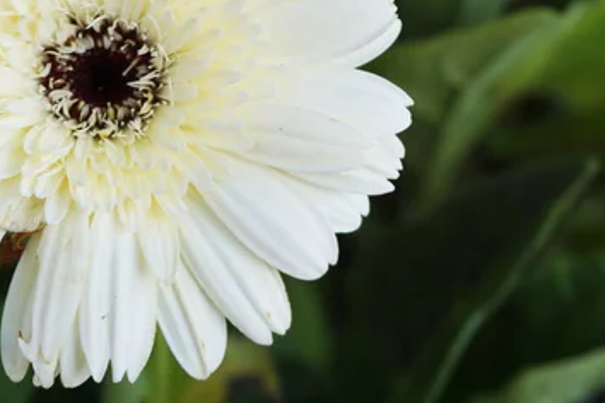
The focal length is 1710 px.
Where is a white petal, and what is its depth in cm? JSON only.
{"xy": [98, 296], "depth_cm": 25.7}
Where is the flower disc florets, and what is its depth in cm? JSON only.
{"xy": [105, 79], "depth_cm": 27.7}
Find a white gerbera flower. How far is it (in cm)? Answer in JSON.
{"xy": [94, 77], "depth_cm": 27.6}
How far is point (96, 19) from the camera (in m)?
0.269
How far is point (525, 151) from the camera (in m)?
0.452
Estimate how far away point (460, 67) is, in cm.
38.9
